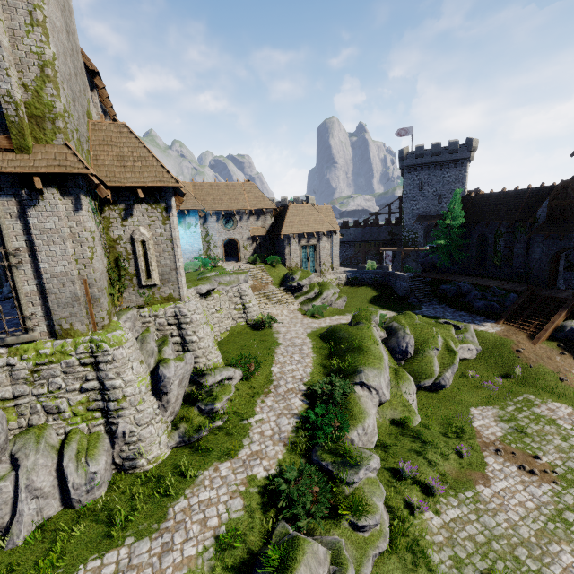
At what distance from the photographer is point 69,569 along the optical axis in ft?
25.6

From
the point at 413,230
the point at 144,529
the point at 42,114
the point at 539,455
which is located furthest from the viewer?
the point at 413,230

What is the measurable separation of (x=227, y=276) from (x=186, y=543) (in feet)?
54.6

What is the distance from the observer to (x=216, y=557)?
7980 mm

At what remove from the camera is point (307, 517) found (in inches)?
356

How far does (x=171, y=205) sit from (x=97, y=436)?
1004cm

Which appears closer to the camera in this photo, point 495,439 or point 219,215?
point 495,439

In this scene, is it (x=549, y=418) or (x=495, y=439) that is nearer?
(x=495, y=439)

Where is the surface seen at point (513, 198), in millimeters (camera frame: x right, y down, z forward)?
(23931, -9335, 30328)

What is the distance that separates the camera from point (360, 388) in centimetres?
1428

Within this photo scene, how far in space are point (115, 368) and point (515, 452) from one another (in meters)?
17.5

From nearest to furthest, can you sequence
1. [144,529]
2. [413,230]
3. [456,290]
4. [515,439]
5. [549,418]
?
[144,529]
[515,439]
[549,418]
[456,290]
[413,230]

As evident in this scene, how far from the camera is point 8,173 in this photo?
29.1ft

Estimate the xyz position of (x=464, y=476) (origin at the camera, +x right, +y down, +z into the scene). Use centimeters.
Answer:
(747, 800, 1210)

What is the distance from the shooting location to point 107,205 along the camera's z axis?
12.9 meters

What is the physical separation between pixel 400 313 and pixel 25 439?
2414 centimetres

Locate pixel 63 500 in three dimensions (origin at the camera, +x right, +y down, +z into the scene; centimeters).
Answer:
(-739, 707, 948)

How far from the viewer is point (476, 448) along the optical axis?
13445mm

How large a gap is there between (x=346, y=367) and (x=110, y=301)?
1178 centimetres

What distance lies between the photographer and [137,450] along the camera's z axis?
10.6m

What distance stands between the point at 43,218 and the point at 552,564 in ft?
64.7

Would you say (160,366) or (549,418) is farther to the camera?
(549,418)

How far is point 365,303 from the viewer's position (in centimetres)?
3130
